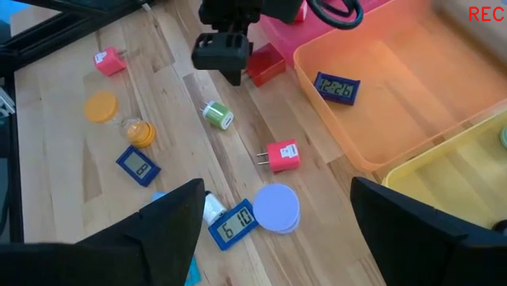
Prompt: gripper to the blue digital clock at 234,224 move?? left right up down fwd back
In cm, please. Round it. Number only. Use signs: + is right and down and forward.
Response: [-4, 16, 17]

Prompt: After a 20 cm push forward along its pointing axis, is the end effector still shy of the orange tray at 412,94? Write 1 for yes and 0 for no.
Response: 1

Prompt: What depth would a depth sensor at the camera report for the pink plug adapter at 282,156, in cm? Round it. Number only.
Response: 32

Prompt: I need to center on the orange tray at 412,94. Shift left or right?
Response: right

